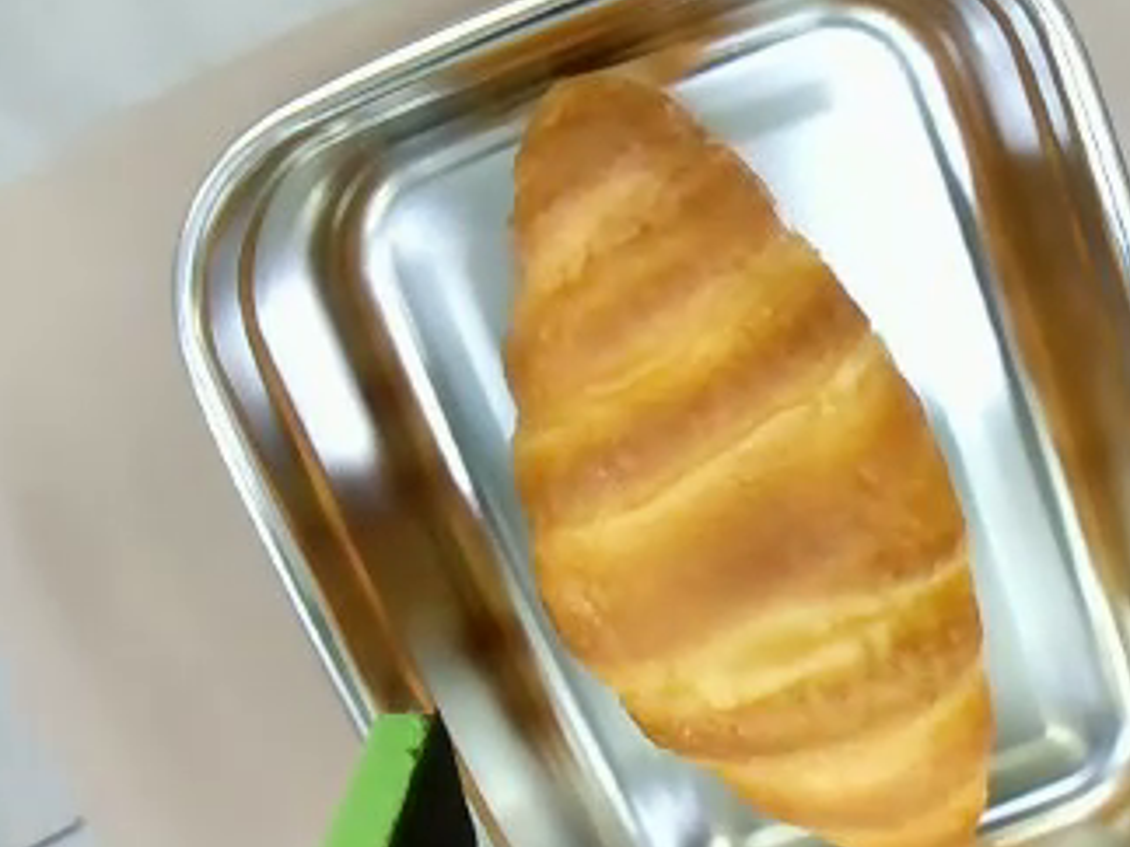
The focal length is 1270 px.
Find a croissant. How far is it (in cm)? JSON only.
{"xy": [729, 456], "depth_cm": 18.1}
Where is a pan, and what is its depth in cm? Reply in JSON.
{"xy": [302, 288], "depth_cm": 19.2}
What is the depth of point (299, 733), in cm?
24.3
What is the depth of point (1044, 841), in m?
0.237
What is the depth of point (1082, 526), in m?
0.226
